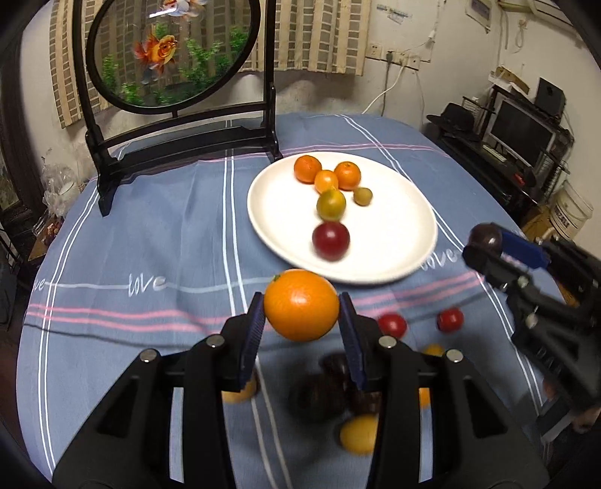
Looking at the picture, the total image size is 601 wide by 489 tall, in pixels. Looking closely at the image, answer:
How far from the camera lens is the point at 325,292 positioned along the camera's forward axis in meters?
0.106

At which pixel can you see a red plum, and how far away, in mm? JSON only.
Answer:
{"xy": [331, 241], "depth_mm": 236}

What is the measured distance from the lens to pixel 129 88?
0.241m

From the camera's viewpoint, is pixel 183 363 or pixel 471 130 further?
pixel 471 130

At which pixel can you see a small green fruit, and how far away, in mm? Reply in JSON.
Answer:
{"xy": [363, 196], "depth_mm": 318}

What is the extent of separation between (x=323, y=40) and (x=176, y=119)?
69.0 cm

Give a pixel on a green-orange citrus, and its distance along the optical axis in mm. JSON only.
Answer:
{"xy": [331, 204], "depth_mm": 281}

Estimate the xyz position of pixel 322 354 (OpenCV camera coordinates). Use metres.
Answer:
(0.021, 0.106, 0.192)

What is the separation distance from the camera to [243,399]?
0.155 meters

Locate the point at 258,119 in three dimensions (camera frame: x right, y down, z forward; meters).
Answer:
(-0.109, -0.314, 0.543)

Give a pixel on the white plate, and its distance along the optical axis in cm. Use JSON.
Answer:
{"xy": [286, 211], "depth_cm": 31.2}

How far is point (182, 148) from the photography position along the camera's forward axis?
364 millimetres

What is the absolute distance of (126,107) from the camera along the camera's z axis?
0.259m

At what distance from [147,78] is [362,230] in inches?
16.50

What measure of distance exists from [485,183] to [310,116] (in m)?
0.850

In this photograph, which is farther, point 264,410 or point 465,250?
point 264,410

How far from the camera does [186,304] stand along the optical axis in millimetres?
210

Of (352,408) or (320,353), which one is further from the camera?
(320,353)

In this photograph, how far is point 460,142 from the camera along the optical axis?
97.9 centimetres

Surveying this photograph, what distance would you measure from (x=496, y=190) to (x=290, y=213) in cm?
98.3

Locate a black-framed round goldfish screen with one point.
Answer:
[173, 56]

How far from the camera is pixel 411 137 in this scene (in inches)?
20.01
